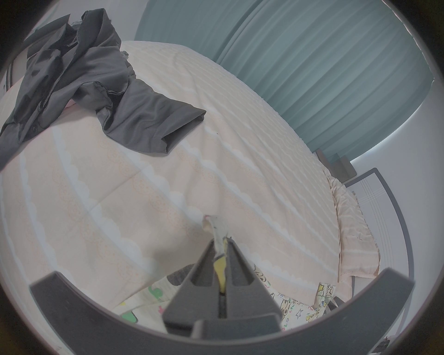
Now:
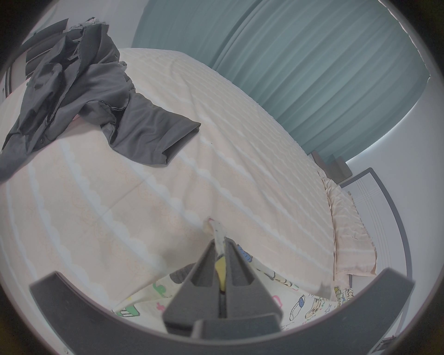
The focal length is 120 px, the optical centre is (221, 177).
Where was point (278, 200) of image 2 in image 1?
[287, 197]
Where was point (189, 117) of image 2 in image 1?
[192, 104]
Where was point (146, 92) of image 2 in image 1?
[147, 80]
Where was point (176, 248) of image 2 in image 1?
[176, 251]
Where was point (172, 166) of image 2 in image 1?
[173, 156]
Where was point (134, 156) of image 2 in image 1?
[130, 143]
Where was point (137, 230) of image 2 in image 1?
[130, 229]
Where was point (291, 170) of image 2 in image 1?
[298, 167]
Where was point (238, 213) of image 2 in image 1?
[246, 211]
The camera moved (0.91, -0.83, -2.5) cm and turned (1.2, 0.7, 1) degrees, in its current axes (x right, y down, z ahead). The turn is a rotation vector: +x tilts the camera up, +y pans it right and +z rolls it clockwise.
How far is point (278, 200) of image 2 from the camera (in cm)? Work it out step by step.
In image 1: (287, 197)
Lens distortion: too large to triangulate
Estimated depth ≈ 30.2 cm
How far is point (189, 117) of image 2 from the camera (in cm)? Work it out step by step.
In image 1: (192, 104)
Lens distortion: too large to triangulate
Estimated depth ≈ 27.6 cm
